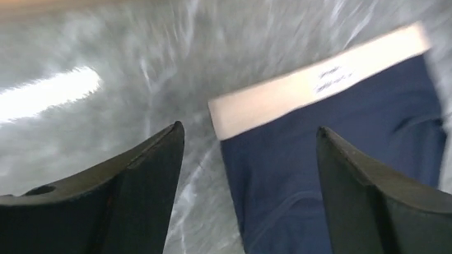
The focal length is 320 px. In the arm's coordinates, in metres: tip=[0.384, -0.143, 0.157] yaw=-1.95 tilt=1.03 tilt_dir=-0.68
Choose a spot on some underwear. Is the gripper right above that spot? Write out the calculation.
Underwear: at (372, 94)
Where the gripper would land: (185, 125)
Offset right in the image ≈ 0.207 m
Offset up in the image ≈ 0.035 m
Image right, in the arm's axes = (cos(yaw), sin(yaw)) = (cos(-1.95), sin(-1.95)) = (-0.370, -0.929)
Image up, in the arm's axes = (-sin(yaw), cos(yaw)) = (0.929, -0.370)
Move = offset right * image right + offset up * image up = 0.207 * (-0.370, -0.929) + 0.035 * (0.929, -0.370) = (-0.044, -0.205) m
Goal = tip + move = (0.384, -0.143) + (-0.044, -0.205) = (0.340, -0.348) m
Length of the move = sqrt((-0.044)^2 + (-0.205)^2) = 0.210 m
Lined up (within 0.02 m)? 0.210 >= 0.02, so no
